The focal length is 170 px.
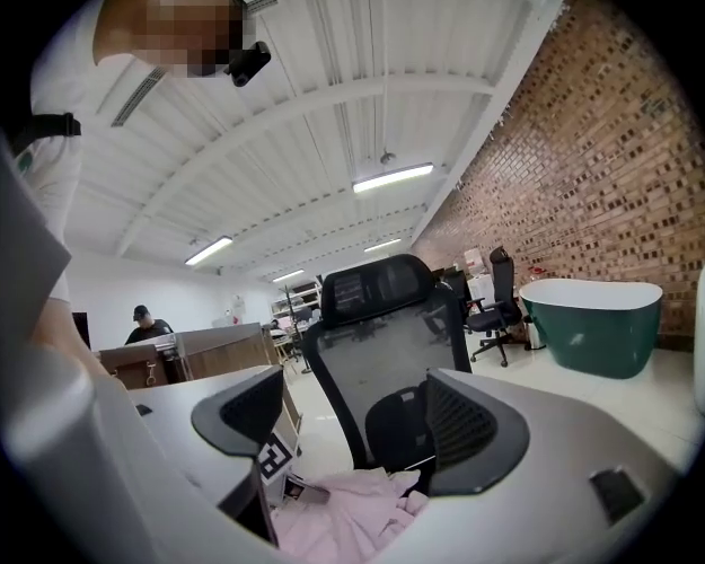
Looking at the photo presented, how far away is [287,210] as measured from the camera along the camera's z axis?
283.7 centimetres

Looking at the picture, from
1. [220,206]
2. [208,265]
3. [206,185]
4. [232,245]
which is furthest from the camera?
[208,265]

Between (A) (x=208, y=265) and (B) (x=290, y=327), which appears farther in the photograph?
(B) (x=290, y=327)

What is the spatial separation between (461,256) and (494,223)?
119.2 centimetres

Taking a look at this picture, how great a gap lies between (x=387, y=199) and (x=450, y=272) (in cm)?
200.6

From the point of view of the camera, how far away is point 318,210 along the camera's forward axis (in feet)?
9.445

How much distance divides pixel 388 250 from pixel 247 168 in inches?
177.75

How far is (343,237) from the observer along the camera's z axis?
4.693 metres

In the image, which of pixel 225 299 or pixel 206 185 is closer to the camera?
pixel 206 185

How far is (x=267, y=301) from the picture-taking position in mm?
5719

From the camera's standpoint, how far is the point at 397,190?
3.169 metres

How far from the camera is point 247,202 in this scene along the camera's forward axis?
7.444ft

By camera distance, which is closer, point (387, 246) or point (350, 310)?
point (350, 310)

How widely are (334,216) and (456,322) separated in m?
3.549

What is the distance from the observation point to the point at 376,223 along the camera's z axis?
441.0cm

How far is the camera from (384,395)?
0.425 m

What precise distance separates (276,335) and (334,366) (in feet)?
9.393

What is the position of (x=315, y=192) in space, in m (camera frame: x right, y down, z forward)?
(-0.617, -1.488, 2.609)

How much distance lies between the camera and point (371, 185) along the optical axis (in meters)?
2.174

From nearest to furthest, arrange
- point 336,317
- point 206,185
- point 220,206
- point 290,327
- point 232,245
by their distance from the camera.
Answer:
1. point 336,317
2. point 206,185
3. point 220,206
4. point 232,245
5. point 290,327

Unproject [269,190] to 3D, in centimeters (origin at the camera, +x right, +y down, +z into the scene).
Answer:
(-123.3, -136.0, 220.3)

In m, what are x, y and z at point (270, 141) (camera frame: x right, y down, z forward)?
(-0.904, -1.544, 1.458)

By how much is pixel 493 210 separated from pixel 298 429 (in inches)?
133.66
